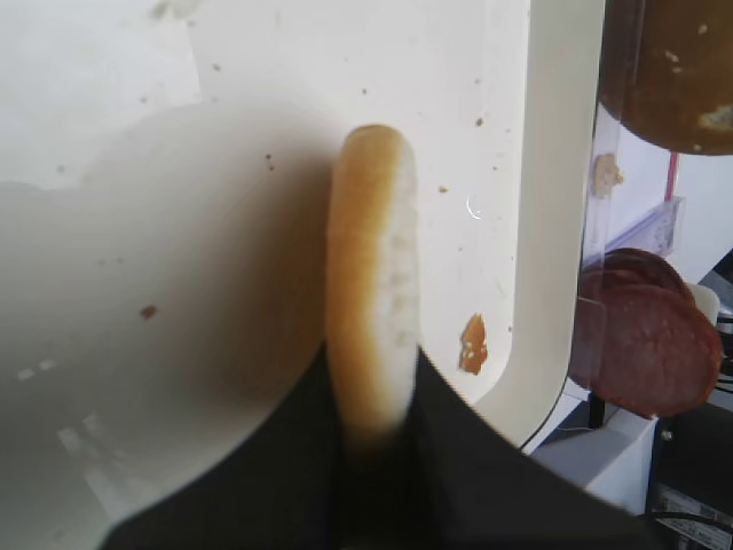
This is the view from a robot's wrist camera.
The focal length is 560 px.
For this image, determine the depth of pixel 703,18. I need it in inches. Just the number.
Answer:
7.4
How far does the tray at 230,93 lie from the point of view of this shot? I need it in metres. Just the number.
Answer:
0.127
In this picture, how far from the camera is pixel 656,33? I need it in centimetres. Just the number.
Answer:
20.0
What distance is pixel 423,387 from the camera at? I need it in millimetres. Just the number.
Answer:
93
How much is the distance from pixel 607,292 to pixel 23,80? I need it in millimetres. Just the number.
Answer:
231
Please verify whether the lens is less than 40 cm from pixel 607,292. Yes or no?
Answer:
Yes
